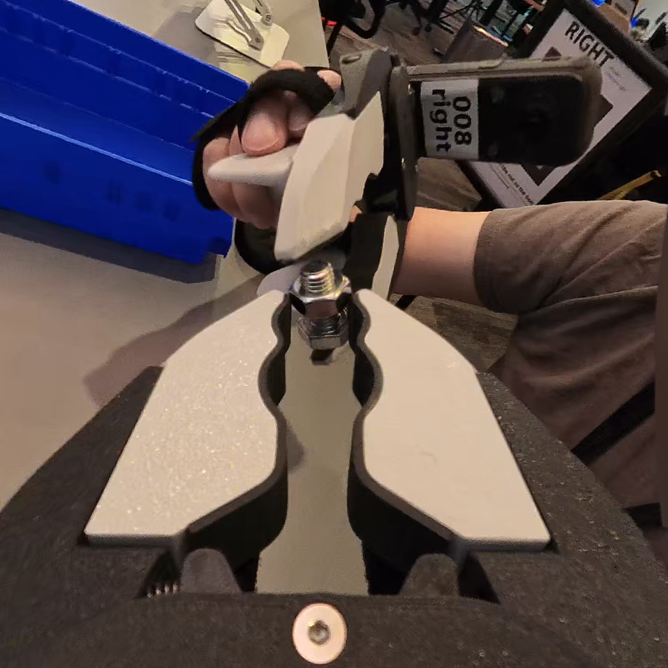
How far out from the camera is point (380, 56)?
0.570ft

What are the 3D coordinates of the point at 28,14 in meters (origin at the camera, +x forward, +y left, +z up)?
(0.420, 0.299, 0.314)

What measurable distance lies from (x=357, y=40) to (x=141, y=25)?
3195mm

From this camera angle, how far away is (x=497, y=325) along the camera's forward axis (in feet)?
6.50

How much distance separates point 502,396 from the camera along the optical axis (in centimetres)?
9.0

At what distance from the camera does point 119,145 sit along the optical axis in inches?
19.09

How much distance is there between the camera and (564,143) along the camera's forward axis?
0.20 m

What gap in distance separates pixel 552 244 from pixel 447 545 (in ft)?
1.26

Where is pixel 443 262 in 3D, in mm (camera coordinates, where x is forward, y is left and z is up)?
(441, -110, 72)

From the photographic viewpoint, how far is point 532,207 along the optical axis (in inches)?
16.71

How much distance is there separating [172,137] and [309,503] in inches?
17.58

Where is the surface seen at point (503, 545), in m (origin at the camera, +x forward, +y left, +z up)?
(0.064, -0.024, -0.030)

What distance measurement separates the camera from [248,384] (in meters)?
0.09

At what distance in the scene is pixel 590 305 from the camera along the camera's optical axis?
0.38 metres

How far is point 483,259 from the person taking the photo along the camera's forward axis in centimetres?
41.9

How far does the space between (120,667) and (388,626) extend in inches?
1.14

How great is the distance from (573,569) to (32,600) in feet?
0.23
